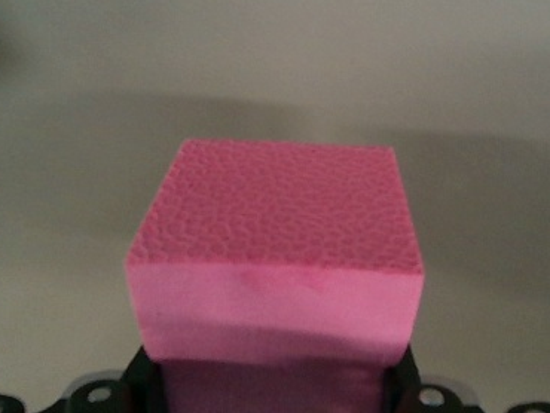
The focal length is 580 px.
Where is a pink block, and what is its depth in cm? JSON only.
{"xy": [277, 277], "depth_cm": 12.0}
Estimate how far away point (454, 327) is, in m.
0.292
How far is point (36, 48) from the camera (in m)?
0.253
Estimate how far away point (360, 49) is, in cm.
24.5
